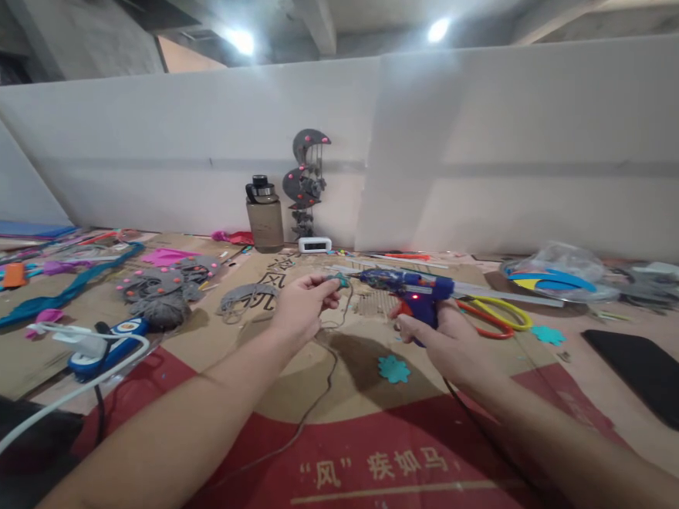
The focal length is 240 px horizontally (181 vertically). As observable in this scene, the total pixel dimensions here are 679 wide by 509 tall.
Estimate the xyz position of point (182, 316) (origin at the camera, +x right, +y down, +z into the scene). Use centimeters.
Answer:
(-25.0, 13.1, 35.6)

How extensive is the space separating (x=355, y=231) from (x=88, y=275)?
24.40 inches

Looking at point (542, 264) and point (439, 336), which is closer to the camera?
point (439, 336)

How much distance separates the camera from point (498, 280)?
562mm

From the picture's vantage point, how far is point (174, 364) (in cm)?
30.0

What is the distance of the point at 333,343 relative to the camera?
0.364 meters

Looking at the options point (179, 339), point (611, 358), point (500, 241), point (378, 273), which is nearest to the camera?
point (378, 273)

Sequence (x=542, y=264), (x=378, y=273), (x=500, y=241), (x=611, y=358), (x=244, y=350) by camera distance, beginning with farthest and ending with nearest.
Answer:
(x=500, y=241) > (x=542, y=264) > (x=611, y=358) > (x=378, y=273) > (x=244, y=350)

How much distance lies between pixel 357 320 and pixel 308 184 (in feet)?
1.262

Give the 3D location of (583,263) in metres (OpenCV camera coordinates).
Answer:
(0.463, 0.024, 0.543)

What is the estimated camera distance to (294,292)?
0.989 feet

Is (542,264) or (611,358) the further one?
(542,264)

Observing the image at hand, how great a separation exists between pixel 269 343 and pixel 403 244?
20.05 inches

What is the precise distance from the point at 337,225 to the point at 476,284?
0.344m

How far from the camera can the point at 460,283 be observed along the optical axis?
53.1 cm

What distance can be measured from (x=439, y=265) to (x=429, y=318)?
0.363 m

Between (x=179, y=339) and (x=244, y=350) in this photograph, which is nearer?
(x=244, y=350)

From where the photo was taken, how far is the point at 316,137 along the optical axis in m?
0.466

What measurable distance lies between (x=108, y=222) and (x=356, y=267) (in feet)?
2.759

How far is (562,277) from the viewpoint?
0.527m

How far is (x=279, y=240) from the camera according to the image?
2.069 ft

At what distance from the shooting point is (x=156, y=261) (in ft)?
1.777

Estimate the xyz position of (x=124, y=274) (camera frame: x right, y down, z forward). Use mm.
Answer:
(-487, 60, 488)
